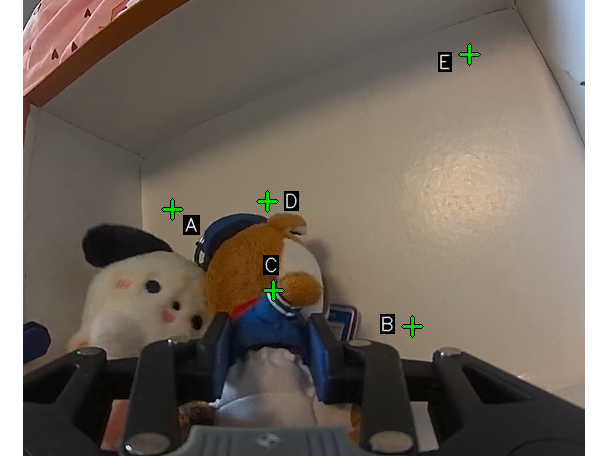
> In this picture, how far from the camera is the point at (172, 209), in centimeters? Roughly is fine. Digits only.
28
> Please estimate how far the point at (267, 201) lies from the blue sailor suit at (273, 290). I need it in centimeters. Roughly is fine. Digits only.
12
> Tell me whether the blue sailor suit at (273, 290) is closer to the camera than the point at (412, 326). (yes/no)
Yes.
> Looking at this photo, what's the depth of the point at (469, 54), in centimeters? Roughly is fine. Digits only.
21
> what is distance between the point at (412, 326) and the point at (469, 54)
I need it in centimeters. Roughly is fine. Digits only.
16
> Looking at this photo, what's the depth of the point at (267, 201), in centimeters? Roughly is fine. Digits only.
25
